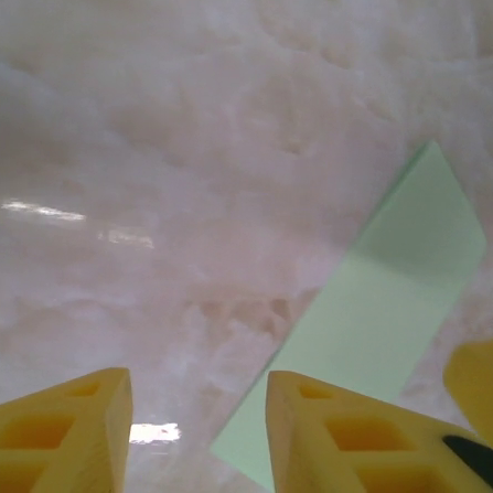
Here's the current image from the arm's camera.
Looking down the gripper's axis, the fingertips are behind the paper at x=382, y=295 by 12 centimeters.
Seen from the wrist camera, the paper at x=382, y=295 is offset from the fingertips by 10 centimeters right.
